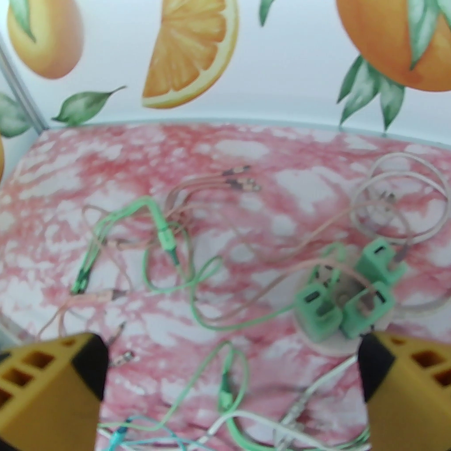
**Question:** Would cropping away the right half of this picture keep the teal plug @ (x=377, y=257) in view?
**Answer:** No

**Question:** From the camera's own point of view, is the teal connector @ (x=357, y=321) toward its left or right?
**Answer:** Right

